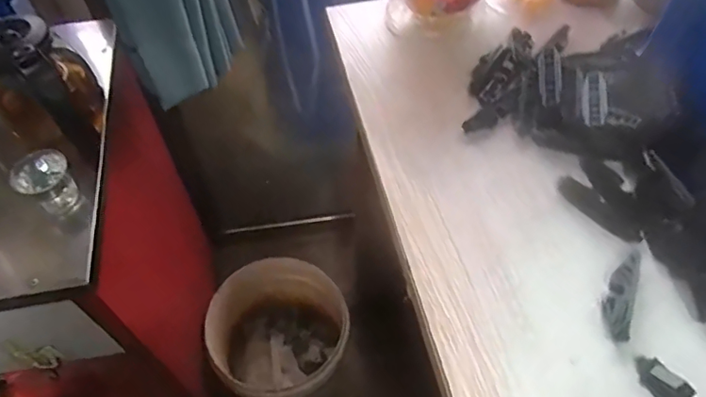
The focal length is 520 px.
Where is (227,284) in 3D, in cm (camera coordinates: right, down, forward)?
(-24.4, 16.7, 100.7)

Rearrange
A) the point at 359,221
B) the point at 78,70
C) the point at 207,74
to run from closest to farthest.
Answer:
the point at 78,70 < the point at 207,74 < the point at 359,221

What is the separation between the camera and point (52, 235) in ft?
1.794

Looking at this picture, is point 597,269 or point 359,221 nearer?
point 597,269

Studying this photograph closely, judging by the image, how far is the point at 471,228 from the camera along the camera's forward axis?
0.466 meters

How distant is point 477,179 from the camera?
1.652 feet

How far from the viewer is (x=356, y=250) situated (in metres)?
1.303

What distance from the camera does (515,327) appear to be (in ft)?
1.343

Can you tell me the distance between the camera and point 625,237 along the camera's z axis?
1.474 ft

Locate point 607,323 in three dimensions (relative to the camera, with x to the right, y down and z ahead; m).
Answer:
(0.194, 0.096, 0.403)

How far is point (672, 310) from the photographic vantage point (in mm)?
411

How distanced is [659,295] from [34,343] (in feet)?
2.069

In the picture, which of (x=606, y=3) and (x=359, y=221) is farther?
(x=359, y=221)

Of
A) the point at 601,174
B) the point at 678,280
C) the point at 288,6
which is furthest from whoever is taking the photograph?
the point at 288,6

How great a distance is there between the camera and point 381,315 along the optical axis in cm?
114.1

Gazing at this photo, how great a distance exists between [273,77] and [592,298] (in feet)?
3.322

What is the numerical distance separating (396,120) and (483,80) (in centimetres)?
10.0

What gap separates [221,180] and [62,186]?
79.8cm

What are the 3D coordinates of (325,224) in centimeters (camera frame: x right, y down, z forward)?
(-7.0, 6.8, 133.2)

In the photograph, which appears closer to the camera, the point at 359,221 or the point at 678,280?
the point at 678,280

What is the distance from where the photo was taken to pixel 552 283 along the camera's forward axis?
43.0 cm

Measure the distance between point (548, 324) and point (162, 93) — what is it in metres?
0.504

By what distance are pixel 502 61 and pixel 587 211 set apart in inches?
7.48
